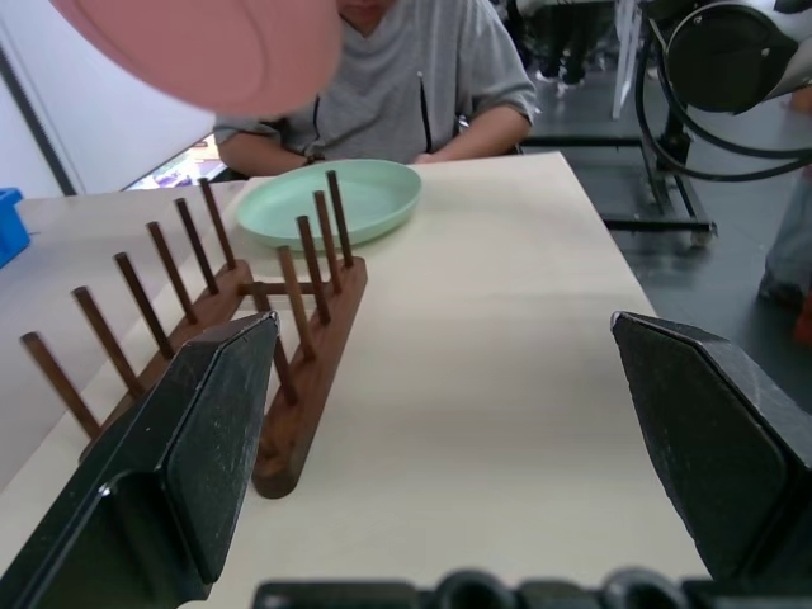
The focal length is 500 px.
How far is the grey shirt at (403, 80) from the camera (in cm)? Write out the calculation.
Real size ≈ 51.6 cm
Edges: (255, 133), (511, 43)
Apparent size = sqrt((511 - 255)^2 + (133 - 43)^2) = 271 px
Depth = focal length * real size / apparent size = 500 * 51.6 / 271 = 95.2 cm
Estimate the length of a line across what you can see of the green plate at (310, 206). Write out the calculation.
Real size ≈ 18.4 cm
Edges: (238, 215), (418, 195)
Apparent size = sqrt((418 - 238)^2 + (215 - 195)^2) = 181 px
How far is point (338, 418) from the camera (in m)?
0.290
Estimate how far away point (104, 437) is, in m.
0.064
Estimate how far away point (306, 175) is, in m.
0.578
